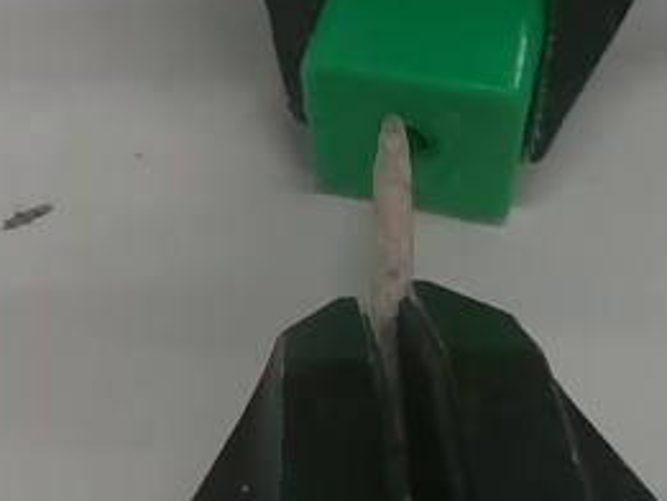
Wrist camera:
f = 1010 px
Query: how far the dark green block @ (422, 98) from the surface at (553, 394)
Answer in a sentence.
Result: The direct distance between the dark green block @ (422, 98) and the surface at (553, 394) works out to 5.8 centimetres.
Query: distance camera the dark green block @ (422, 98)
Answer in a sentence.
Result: The scene depth at the dark green block @ (422, 98) is 12.5 centimetres.
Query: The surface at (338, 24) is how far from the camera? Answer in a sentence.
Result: The surface at (338, 24) sits 12.8 centimetres from the camera.
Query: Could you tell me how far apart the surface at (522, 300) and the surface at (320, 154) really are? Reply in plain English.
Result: Straight-line distance, the surface at (522, 300) to the surface at (320, 154): 3.3 centimetres.
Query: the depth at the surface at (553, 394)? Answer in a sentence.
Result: The distance between the lens and the surface at (553, 394) is 7.4 centimetres.
